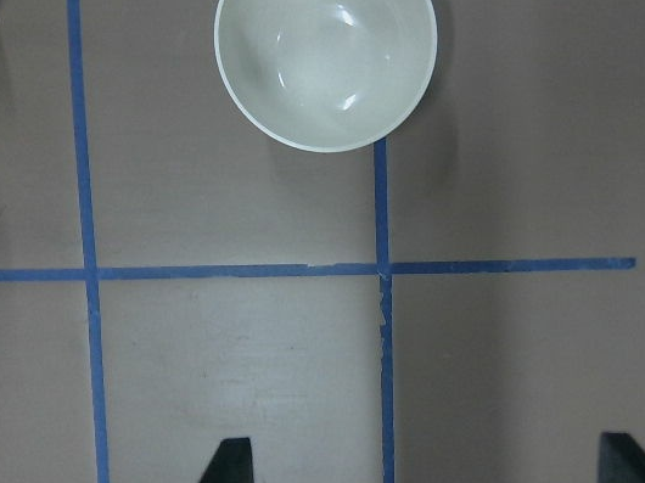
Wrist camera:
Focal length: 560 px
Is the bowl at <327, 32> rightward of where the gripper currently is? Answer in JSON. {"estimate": false}
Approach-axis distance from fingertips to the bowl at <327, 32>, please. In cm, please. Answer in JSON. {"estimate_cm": 30.5}
